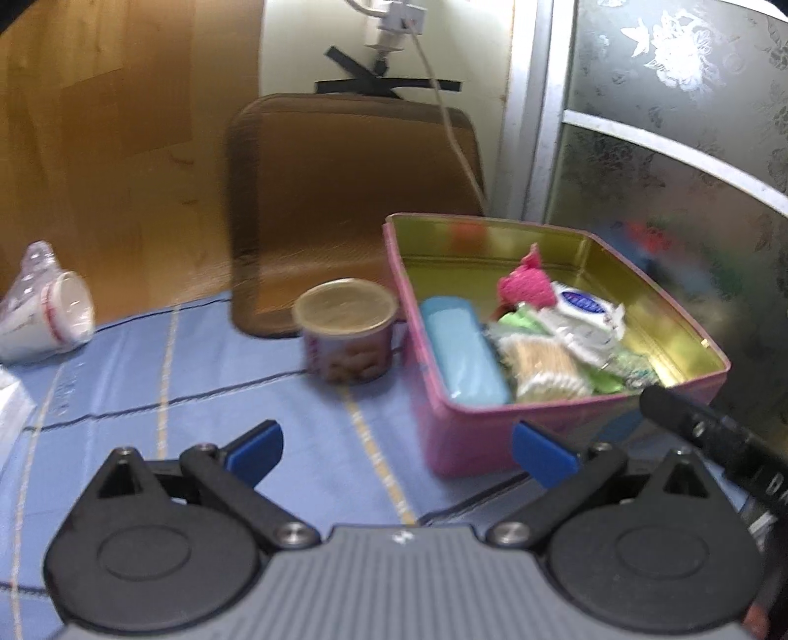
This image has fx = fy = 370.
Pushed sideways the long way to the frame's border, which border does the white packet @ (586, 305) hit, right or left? left
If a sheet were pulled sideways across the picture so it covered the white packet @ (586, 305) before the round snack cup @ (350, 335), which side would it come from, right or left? right
